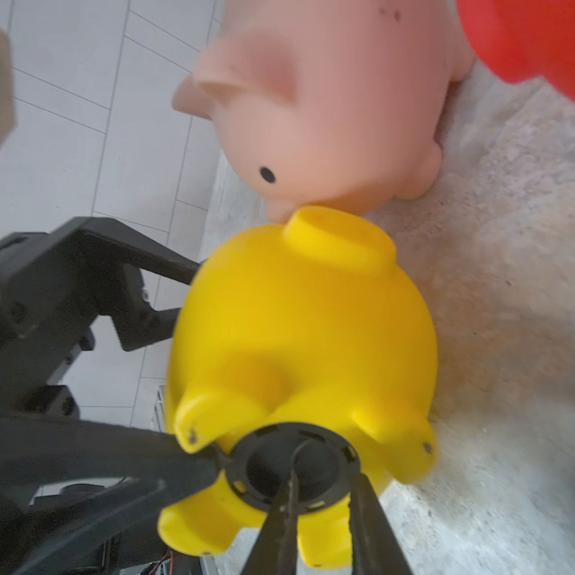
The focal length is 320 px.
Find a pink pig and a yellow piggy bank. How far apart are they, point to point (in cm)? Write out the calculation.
Pink pig: pixel (317, 82), depth ≈ 11.3 cm
Yellow piggy bank: pixel (304, 360), depth ≈ 8.9 cm
Gap in the image plane ≈ 8.7 cm
Depth gap = 11.3 − 8.9 = 2.4 cm
Total distance = √(gap in the image plane² + depth gap²) = √(8.7² + 2.4²) = 9.0 cm
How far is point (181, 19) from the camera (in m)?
0.58
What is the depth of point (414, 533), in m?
0.14
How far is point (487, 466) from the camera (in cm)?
12.1
